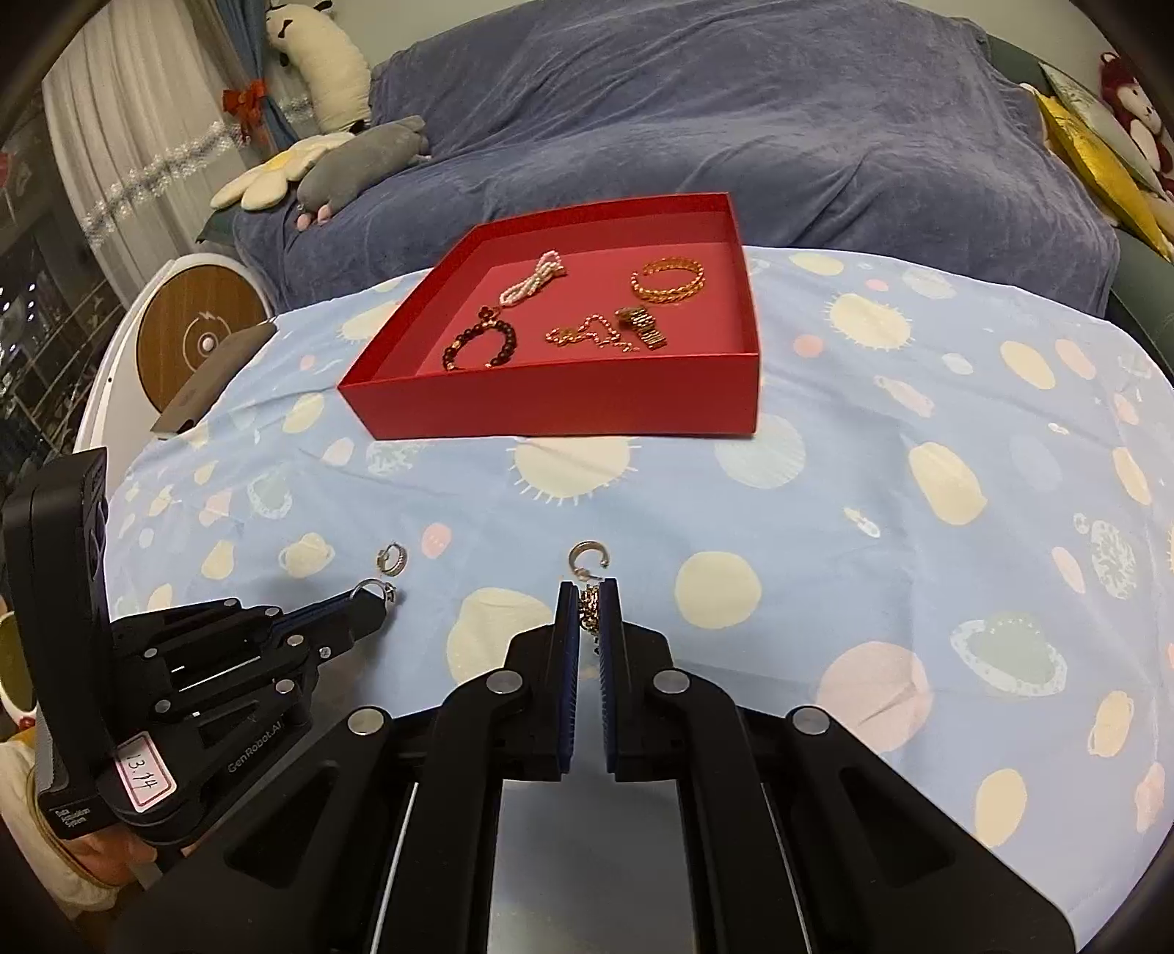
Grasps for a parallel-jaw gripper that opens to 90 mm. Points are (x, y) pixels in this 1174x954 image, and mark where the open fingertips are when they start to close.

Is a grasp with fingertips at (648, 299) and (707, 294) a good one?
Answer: No

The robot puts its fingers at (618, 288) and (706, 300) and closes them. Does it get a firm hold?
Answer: Yes

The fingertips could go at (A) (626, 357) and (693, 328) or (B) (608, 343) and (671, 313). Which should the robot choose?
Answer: B

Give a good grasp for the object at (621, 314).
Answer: [[619, 339], [663, 319]]

